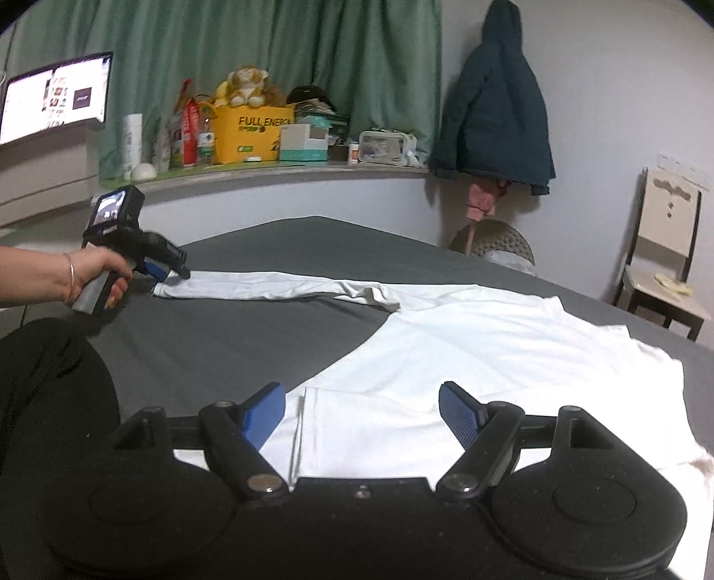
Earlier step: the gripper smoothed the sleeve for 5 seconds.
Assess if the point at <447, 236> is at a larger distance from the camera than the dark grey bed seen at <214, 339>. yes
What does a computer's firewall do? Filters network traffic
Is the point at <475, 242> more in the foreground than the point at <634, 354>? no
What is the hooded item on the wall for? Keeping warm outdoors
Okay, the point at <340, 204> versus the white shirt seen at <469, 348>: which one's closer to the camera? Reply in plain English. The white shirt seen at <469, 348> sits closer.
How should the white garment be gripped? Gently, by the fabric's edge
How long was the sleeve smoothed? The sleeve was smoothed for 5 seconds.
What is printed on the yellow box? The words "FULL ENERGY"
